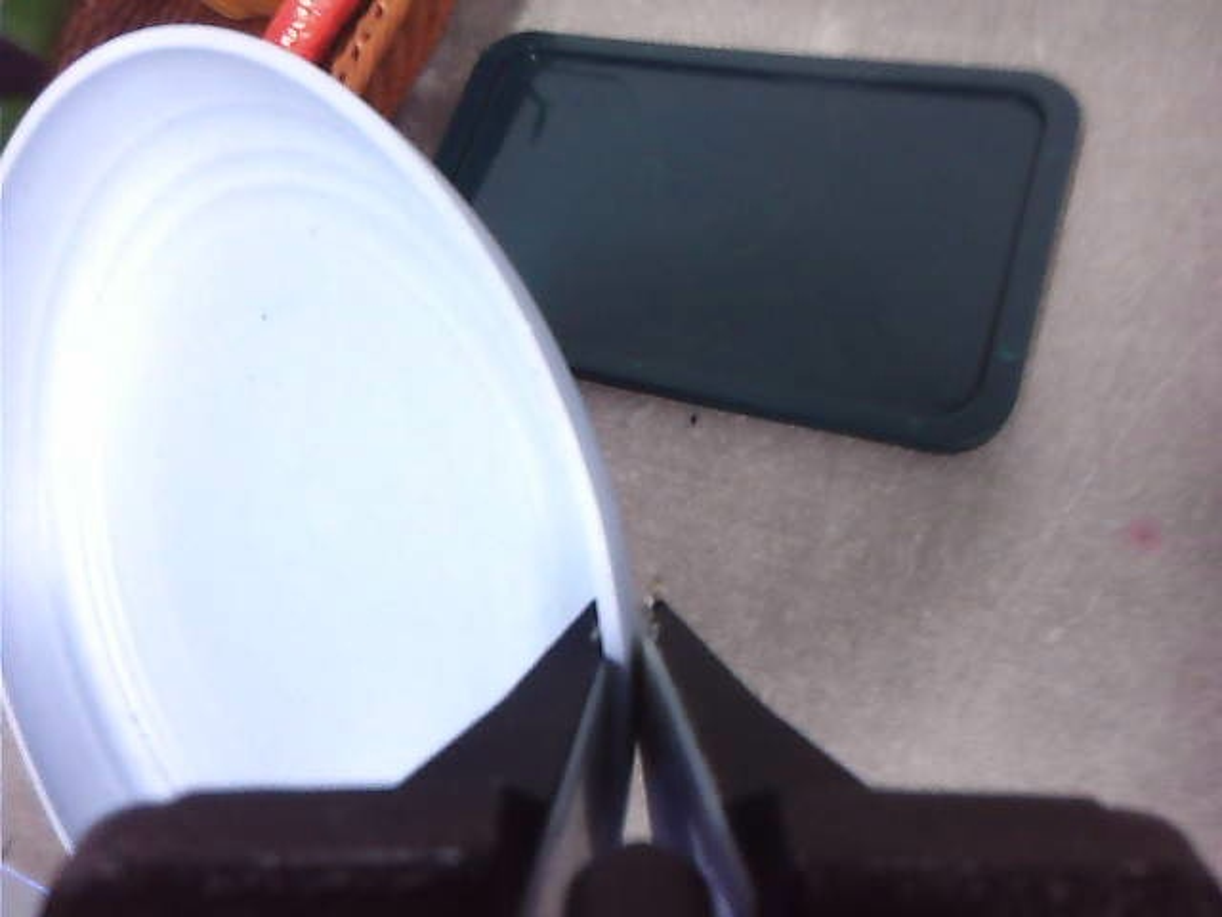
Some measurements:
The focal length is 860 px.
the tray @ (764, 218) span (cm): 27.6
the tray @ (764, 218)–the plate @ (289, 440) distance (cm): 24.3
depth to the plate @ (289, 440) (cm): 17.7
